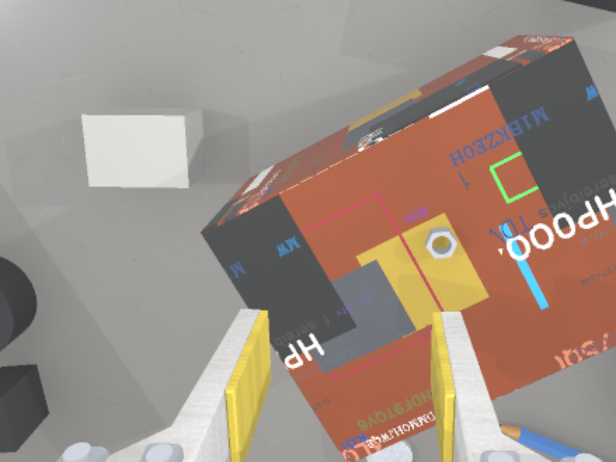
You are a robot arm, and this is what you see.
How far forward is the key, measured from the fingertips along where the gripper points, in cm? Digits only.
11.7
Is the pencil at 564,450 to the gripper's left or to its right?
right
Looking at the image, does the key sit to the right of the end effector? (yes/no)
yes
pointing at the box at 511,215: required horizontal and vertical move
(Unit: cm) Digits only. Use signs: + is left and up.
(-5.4, 2.3)
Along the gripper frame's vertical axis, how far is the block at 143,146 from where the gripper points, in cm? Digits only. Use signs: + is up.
3.5
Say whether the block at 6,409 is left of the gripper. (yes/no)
yes
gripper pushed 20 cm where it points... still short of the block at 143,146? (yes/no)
no
